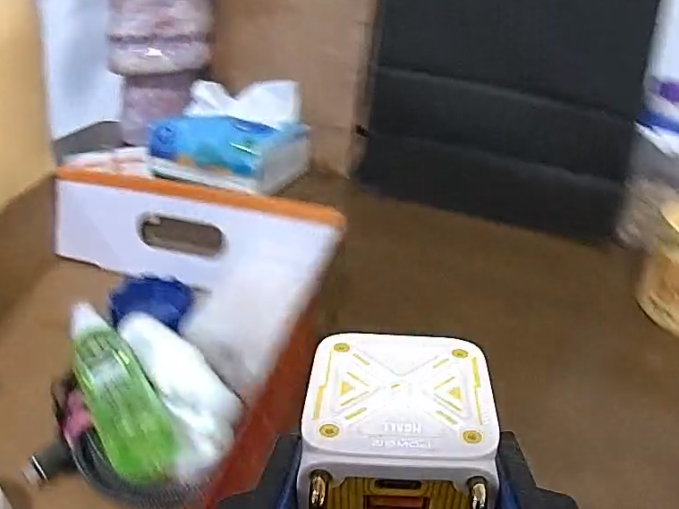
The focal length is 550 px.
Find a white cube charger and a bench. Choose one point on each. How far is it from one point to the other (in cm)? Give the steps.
White cube charger: at (399, 411), depth ≈ 10.8 cm
Bench: at (538, 304), depth ≈ 40.4 cm
Gap in the image plane ≈ 10.9 cm
Depth gap = 40.4 - 10.8 = 29.6 cm
Total distance = sqrt(gap in the image plane^2 + depth gap^2) = sqrt(10.9^2 + 29.6^2) = 31.5 cm
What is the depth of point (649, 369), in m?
0.350
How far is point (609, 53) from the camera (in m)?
0.419
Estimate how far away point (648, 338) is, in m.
0.383
